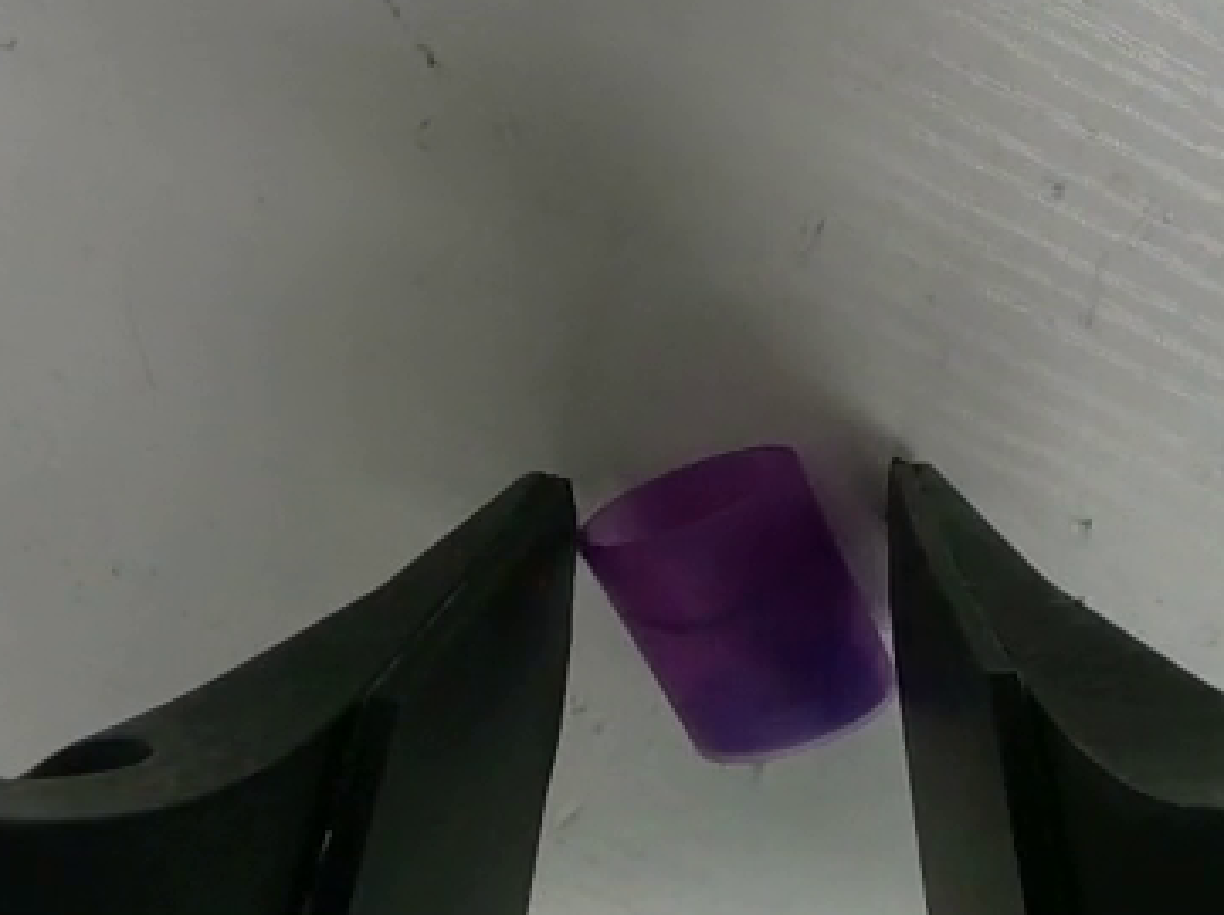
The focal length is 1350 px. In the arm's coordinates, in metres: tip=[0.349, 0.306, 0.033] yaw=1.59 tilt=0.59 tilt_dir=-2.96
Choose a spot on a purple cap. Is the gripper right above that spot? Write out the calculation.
Purple cap: pixel (720, 567)
Spot straight below the gripper: (729, 498)
Gap right in the image ≈ 0.001 m
Gap up in the image ≈ -0.004 m
Image right, in the arm's axes = (cos(yaw), sin(yaw)) = (cos(1.59), sin(1.59)) = (-0.019, 1.000)
Image up, in the arm's axes = (-sin(yaw), cos(yaw)) = (-1.000, -0.019)
Move = gap right × image right + gap up × image up = 0.001 × (-0.019, 1.000) + (-0.004) × (-1.000, -0.019) = (0.004, 0.001) m
New position = tip + move = (0.349, 0.306) + (0.004, 0.001) = (0.353, 0.307) m
Distance to move = √(0.004² + 0.001²) = 0.004 m
Lined up (within 0.02 m)? 0.004 < 0.02, so yes
